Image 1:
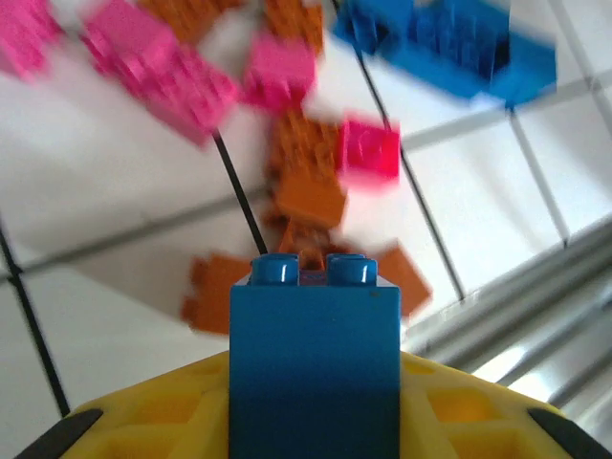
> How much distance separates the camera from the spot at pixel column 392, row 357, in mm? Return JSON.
{"estimate_mm": 69}
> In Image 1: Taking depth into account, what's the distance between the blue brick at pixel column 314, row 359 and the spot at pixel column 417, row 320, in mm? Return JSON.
{"estimate_mm": 153}
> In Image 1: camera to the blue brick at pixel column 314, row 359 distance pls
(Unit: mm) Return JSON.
{"estimate_mm": 68}
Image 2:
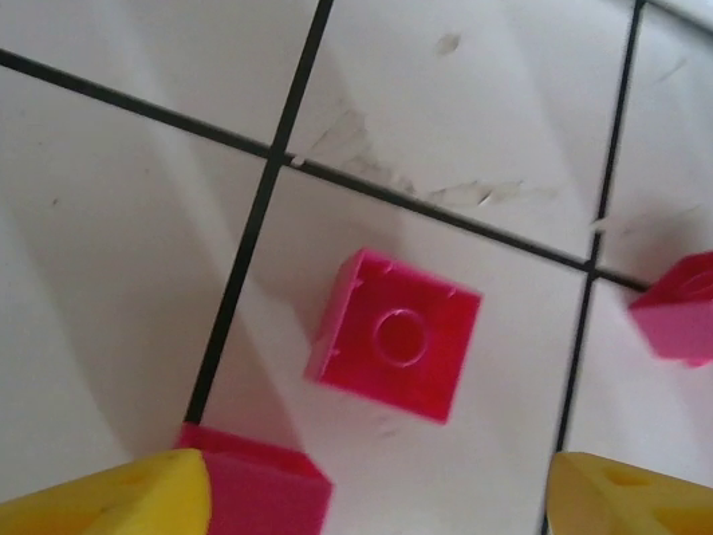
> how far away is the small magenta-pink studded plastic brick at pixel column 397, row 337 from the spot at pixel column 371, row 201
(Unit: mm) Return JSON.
{"estimate_mm": 40}
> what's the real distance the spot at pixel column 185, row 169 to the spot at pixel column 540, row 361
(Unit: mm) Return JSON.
{"estimate_mm": 110}
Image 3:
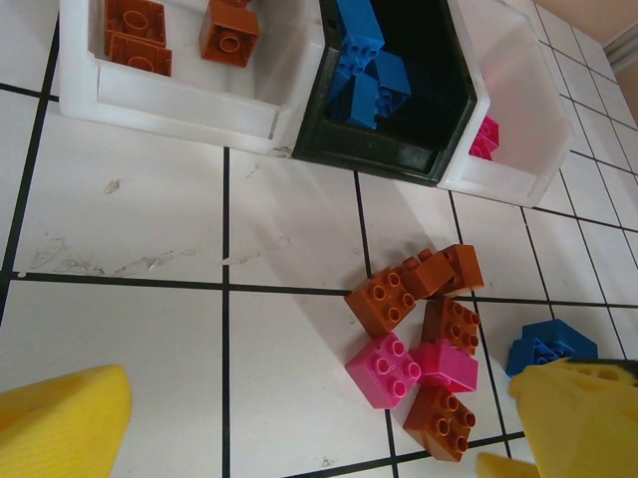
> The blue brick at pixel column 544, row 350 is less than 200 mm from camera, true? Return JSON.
{"estimate": false}
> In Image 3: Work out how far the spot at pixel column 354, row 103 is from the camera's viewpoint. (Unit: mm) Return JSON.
{"estimate_mm": 275}
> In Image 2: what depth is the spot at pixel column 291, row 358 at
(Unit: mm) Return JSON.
{"estimate_mm": 133}
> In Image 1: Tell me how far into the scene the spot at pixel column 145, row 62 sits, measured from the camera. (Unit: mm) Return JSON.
{"estimate_mm": 154}
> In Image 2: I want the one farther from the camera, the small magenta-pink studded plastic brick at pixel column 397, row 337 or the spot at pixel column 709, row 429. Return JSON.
{"estimate": "spot at pixel column 709, row 429"}
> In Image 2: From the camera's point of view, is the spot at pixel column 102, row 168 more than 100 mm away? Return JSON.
{"estimate": true}
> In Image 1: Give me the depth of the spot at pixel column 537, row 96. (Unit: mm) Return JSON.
{"estimate_mm": 248}
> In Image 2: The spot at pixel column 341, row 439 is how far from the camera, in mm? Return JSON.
{"estimate_mm": 133}
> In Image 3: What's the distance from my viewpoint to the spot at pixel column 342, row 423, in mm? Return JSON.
{"estimate_mm": 223}
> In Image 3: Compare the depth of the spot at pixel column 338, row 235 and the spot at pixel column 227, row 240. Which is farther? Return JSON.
{"estimate": "spot at pixel column 338, row 235"}
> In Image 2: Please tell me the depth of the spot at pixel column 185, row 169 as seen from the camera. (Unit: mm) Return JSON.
{"estimate_mm": 134}
